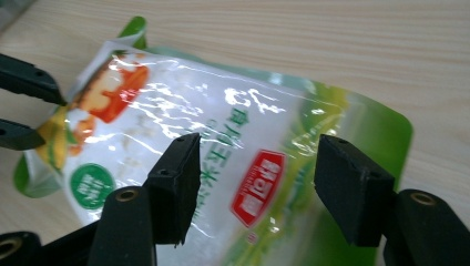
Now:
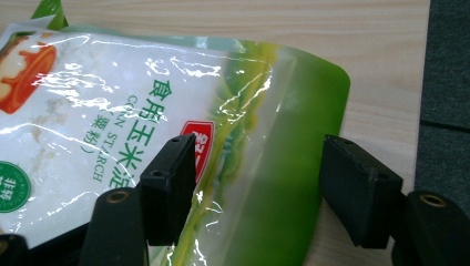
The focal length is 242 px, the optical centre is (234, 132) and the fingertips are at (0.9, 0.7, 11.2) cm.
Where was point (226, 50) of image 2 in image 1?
[301, 90]
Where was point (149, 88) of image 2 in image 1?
[227, 114]
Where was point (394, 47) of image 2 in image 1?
[456, 102]
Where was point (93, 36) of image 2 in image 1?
[181, 61]
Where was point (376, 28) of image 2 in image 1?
[438, 82]
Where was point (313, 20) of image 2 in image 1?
[376, 67]
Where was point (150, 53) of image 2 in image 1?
[232, 84]
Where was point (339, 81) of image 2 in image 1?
[402, 129]
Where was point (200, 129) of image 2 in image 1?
[272, 159]
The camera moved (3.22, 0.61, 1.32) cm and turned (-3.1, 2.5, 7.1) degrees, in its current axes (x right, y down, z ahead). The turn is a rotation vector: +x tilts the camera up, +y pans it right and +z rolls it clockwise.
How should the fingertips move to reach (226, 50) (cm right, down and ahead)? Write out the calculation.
Same point in image 1: (301, 90)
Lens distortion: small
Corrected for the turn = (301, 90) rotated by (3.1, -2.5, -7.1) degrees = (284, 70)
Parallax in x = 284 - 226 = 58 px
Pixels from centre = 284 - 234 = 50 px
Depth = (focal length * move right - pixels from centre * move ahead) / parallax = (242 * 3.22 - 50 * 1.32) / 58 = (779.24 - 66) / 58 = 713.24 / 58 = 12.3 cm
Right of the camera = (x - centre x) * depth / focal length = (226 - 234) * 12.3 / 242 = -0.4 cm
Down from the camera = (y - centre y) * depth / focal length = (50 - 132) * 12.3 / 242 = -4.2 cm
From the fingertips = (right, down, depth) - fingertips = (-0.4, -4.2, 12.3) - (0.9, 0.7, 11.2) = (-1.3, -4.9, 1.1) cm
Between the fingers? no
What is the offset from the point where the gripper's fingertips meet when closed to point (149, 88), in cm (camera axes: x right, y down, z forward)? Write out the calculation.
Same point in image 1: (227, 114)
Lens distortion: small
Corrected for the turn = (227, 114) rotated by (3.1, -2.5, -7.1) degrees = (213, 102)
Parallax in x = 213 - 149 = 64 px
Pixels from centre = 213 - 234 = -21 px
Depth = (focal length * move right - pixels from centre * move ahead) / parallax = (242 * 3.22 - (-21) * 1.32) / 64 = (779.24 - (-27.72)) / 64 = 806.96 / 64 = 12.6 cm
Right of the camera = (x - centre x) * depth / focal length = (149 - 234) * 12.6 / 242 = -4.4 cm
Down from the camera = (y - centre y) * depth / focal length = (88 - 132) * 12.6 / 242 = -2.3 cm
From the fingertips = (right, down, depth) - fingertips = (-4.4, -2.3, 12.6) - (0.9, 0.7, 11.2) = (-5.3, -3.0, 1.4) cm
Between the fingers? no
